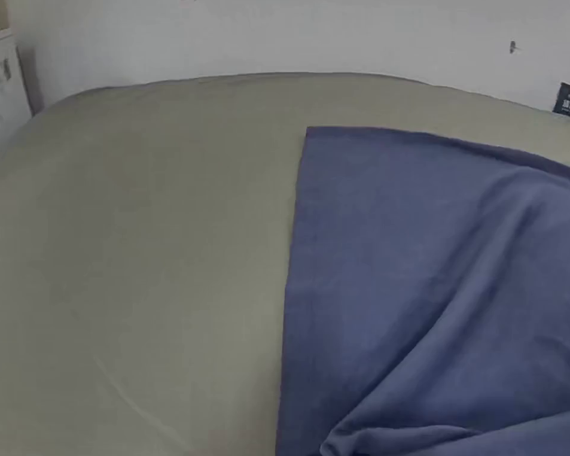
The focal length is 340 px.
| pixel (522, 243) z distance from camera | 25.2 centimetres |
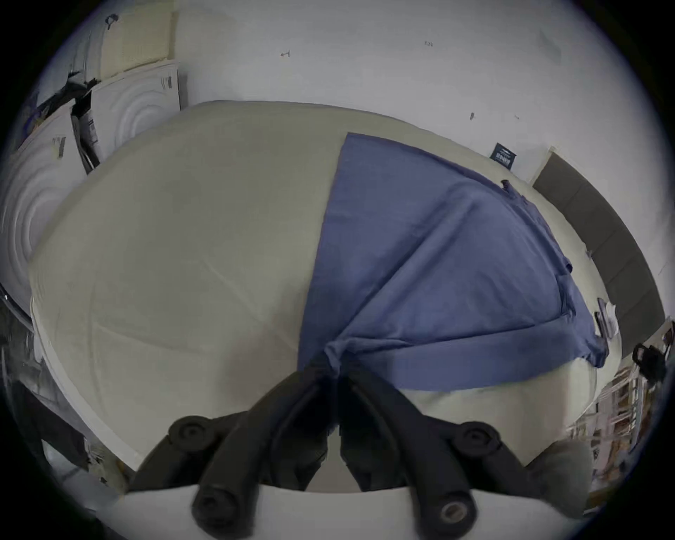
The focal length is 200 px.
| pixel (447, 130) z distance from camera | 76.8 centimetres |
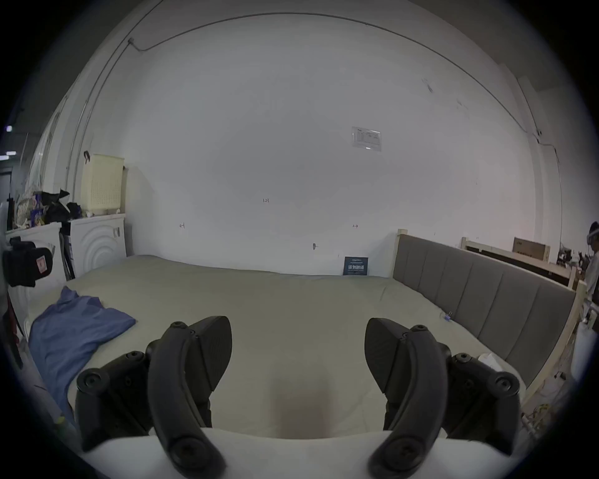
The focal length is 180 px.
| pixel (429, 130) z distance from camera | 103.9 centimetres |
